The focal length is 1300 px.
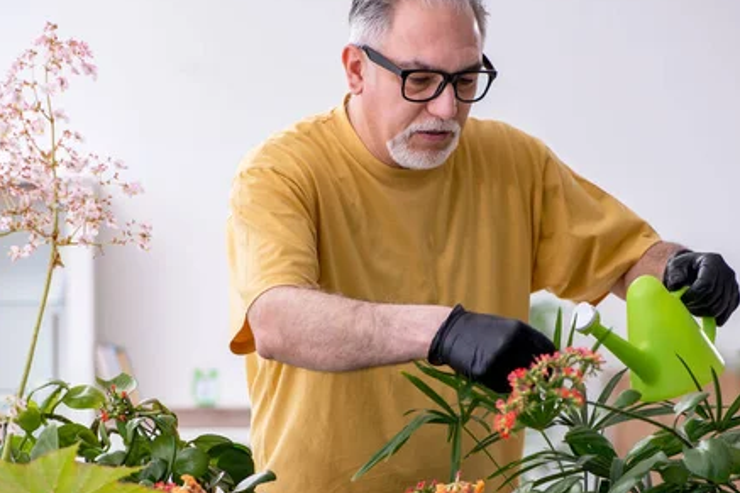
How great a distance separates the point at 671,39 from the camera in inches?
206

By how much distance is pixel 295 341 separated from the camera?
1.55 meters

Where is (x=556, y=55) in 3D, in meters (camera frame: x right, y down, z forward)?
(0.74, -0.76, 5.19)

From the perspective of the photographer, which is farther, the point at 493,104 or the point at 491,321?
the point at 493,104

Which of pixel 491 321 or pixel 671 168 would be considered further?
pixel 671 168

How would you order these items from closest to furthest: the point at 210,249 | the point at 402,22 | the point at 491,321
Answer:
the point at 491,321 < the point at 402,22 < the point at 210,249

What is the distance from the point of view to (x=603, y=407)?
0.94 m

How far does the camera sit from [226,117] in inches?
200

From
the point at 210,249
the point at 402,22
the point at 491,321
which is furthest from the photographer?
the point at 210,249

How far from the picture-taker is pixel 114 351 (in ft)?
15.5

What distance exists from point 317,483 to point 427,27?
2.13 ft

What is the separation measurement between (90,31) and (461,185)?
338 cm

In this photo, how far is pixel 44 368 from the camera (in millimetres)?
4743

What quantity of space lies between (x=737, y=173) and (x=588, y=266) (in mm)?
3401

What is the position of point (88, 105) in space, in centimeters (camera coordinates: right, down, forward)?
(-110, -55, 504)

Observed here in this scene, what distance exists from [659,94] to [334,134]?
349 centimetres

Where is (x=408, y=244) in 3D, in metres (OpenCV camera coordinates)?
(0.06, 0.00, 1.91)

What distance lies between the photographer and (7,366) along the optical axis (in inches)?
186

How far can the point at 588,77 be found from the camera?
5.19 m

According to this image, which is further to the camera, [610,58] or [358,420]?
[610,58]

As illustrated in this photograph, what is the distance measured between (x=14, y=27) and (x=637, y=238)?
364 cm

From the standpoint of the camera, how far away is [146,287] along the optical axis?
4951 millimetres

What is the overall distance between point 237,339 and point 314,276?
0.47 feet
